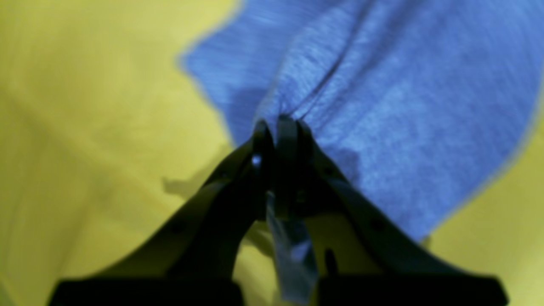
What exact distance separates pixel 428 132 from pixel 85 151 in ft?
1.049

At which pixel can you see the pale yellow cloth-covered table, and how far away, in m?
[94,128], 0.237 m

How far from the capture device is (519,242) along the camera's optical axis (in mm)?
164

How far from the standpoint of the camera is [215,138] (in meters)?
0.211

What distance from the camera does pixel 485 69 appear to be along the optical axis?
0.498 feet

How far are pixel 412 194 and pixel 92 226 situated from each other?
12.26 inches

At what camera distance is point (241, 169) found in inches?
3.59

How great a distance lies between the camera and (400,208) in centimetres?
16.9

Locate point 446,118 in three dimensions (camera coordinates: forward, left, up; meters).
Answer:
(0.161, -0.119, 0.026)

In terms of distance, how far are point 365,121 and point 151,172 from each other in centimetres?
20.1

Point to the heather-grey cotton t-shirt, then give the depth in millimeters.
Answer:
(382,119), 169 millimeters

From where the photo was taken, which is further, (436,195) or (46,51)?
(46,51)

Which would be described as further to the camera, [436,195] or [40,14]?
[40,14]

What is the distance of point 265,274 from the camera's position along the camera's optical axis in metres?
0.208

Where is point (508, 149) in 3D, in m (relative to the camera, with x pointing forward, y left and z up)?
(0.153, -0.156, 0.004)

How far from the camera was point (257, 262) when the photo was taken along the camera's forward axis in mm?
209

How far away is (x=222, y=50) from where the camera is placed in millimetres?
204

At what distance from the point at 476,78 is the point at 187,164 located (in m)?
0.236
